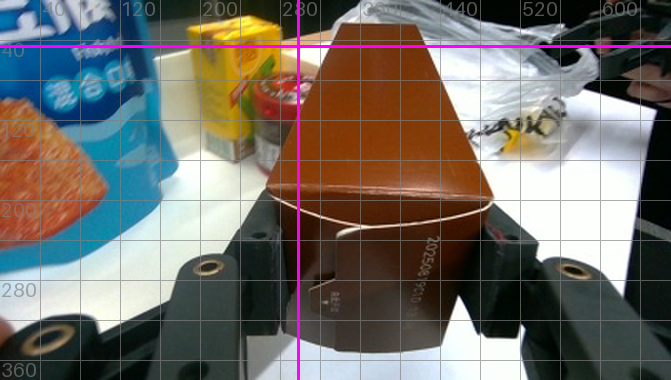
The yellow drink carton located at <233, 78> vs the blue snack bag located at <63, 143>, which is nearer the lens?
blue snack bag
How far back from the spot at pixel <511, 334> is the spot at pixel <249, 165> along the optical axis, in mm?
234
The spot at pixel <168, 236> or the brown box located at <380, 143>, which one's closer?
brown box located at <380, 143>
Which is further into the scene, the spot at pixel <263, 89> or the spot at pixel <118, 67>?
spot at pixel <263, 89>
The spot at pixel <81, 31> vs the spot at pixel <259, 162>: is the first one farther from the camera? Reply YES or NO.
NO.
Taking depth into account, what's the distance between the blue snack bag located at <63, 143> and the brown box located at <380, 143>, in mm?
180
